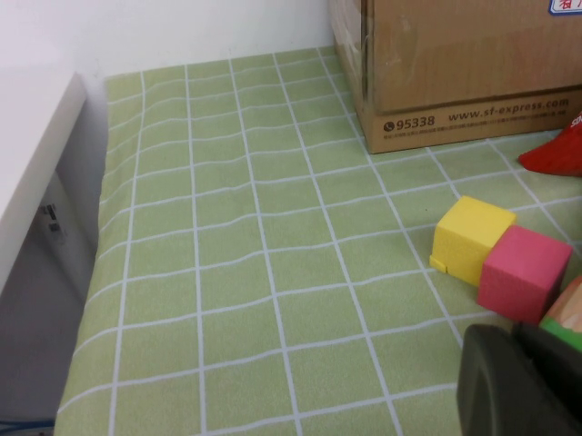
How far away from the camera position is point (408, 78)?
1.329 feet

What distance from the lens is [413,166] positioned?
440 millimetres

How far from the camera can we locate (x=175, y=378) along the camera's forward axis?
0.313 m

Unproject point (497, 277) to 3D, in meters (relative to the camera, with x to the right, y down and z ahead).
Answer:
(0.116, 0.029, 0.307)

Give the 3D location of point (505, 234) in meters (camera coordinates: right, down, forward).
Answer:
(0.126, 0.005, 0.320)

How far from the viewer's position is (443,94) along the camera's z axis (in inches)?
16.44

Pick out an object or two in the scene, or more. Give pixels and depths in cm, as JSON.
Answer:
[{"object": "yellow cube", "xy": [472, 236], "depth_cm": 32.3}, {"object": "pink cube", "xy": [523, 273], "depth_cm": 29.7}]

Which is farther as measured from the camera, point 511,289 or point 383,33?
point 383,33

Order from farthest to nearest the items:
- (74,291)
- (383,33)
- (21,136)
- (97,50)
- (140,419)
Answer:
(74,291)
(97,50)
(21,136)
(383,33)
(140,419)

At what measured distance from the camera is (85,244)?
719 millimetres

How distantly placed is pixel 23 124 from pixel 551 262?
0.479m

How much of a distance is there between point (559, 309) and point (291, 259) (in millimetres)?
170

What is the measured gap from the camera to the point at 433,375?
29.7 cm

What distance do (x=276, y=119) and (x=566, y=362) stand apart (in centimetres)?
44.7

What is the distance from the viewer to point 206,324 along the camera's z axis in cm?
33.9

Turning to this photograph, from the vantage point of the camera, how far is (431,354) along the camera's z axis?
0.307m

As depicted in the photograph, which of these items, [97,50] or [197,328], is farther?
[97,50]

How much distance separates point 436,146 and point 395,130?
0.042 m
